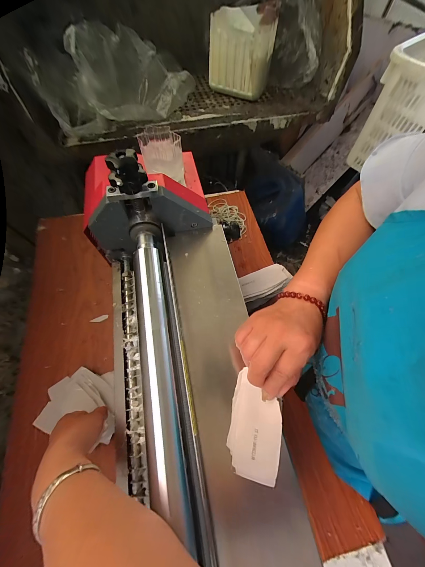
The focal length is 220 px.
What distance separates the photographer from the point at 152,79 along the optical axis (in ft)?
2.50

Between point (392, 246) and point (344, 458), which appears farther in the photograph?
point (344, 458)

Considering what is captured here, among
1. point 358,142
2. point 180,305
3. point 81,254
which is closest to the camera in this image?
point 180,305

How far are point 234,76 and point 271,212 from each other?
1.787 ft

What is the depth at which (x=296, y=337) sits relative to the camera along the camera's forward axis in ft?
0.75

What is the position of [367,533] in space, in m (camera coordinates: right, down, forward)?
(0.257, 0.415, 0.364)

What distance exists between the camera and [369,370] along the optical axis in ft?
0.57

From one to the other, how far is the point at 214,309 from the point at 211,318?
0.046 ft

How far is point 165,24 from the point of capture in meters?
0.79

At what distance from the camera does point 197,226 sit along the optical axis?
389 mm

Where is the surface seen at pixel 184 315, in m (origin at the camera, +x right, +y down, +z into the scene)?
(-0.042, 0.047, 0.325)

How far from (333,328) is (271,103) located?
0.86m

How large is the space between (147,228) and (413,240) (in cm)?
31.7

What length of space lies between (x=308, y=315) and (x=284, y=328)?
0.136 feet

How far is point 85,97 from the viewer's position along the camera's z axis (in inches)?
25.53

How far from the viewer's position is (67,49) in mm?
587

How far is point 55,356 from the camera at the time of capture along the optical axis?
47.0 cm

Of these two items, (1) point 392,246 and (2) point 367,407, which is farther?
(1) point 392,246

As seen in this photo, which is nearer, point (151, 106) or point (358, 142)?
point (151, 106)

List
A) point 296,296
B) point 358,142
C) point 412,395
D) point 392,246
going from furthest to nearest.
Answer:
point 358,142
point 296,296
point 392,246
point 412,395

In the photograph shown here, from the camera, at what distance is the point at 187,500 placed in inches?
7.81

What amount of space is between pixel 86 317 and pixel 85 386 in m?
0.15

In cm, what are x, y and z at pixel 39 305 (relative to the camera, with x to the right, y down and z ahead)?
(-41.0, 5.1, 51.9)
